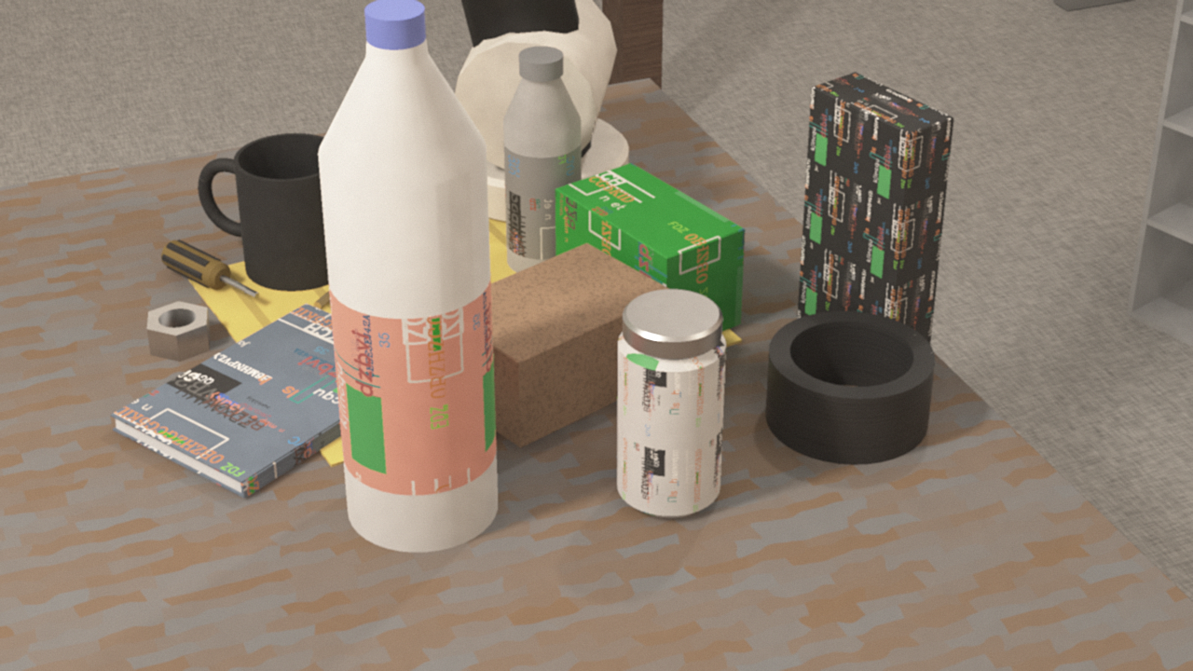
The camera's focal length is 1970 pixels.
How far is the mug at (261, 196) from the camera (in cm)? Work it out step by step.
Actual size ~ 10.5 cm
Edge pixels: (260, 138), (265, 287)
Size in the image = sqrt((265 - 260)**2 + (287 - 138)**2) = 149 px
Depth = focal length * actual size / size in the image = 1970 * 10.5 / 149 = 138.8 cm
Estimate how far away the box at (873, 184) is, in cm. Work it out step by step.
Actual size ~ 14.6 cm
Edge pixels: (861, 311), (884, 86)
Size in the image = sqrt((884 - 861)**2 + (311 - 86)**2) = 226 px
Depth = focal length * actual size / size in the image = 1970 * 14.6 / 226 = 127.3 cm
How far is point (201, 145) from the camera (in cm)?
292.5
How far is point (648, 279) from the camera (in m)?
1.254
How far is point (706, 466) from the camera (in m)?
1.128
